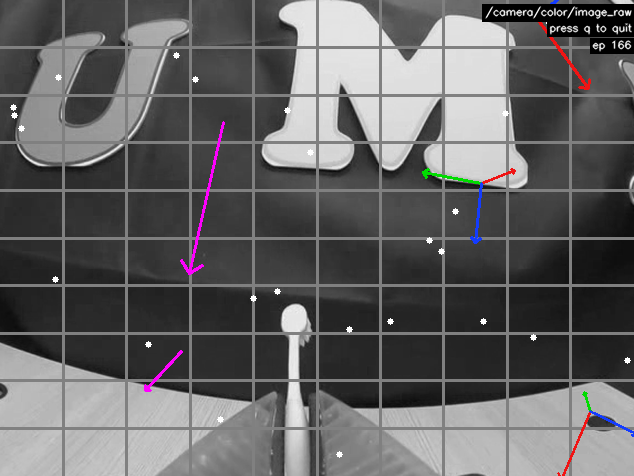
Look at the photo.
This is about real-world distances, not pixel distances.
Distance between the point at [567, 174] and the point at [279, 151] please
37.6 centimeters.
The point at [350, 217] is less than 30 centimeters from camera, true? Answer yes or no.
No.
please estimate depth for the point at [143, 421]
28.2 centimeters.
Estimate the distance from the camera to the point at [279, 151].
38.7 centimeters.
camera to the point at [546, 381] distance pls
40.8 centimeters.
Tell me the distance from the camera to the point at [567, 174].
37.8 centimeters.
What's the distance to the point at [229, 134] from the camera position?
38.9 centimeters.
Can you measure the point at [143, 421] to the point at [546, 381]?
53.9 centimeters.
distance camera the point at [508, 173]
38.3 centimeters.
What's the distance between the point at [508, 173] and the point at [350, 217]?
21.0 centimeters.
